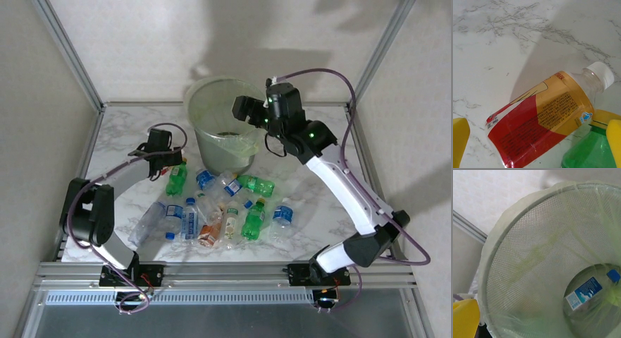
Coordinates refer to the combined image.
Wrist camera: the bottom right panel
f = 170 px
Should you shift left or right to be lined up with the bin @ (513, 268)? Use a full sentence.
Measured against the claw, the bin @ (513, 268) lies left.
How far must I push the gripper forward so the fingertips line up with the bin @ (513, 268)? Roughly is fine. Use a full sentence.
Counting only the direction the gripper points, the bin @ (513, 268) is ahead of the jaw tips by 21 centimetres.
